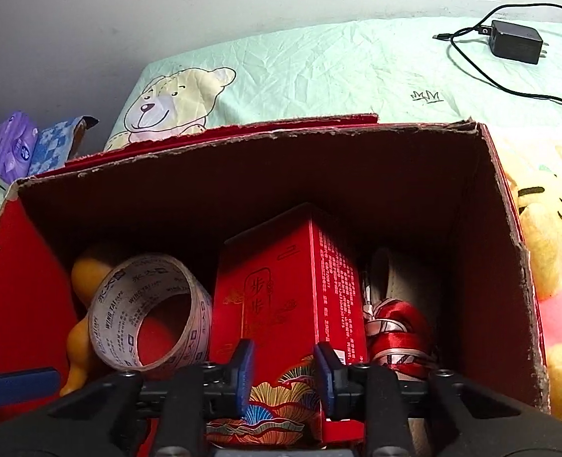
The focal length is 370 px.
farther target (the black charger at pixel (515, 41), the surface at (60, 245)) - The black charger at pixel (515, 41)
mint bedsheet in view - Yes
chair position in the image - Not in view
